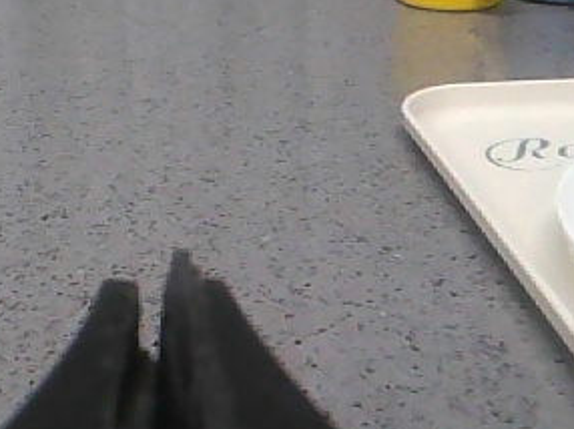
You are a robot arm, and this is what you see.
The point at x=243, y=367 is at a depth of 0.096 m.
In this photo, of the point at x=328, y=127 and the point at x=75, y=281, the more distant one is the point at x=328, y=127.
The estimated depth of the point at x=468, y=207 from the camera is 0.356 m.
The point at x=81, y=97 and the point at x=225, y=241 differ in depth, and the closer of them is the point at x=225, y=241.
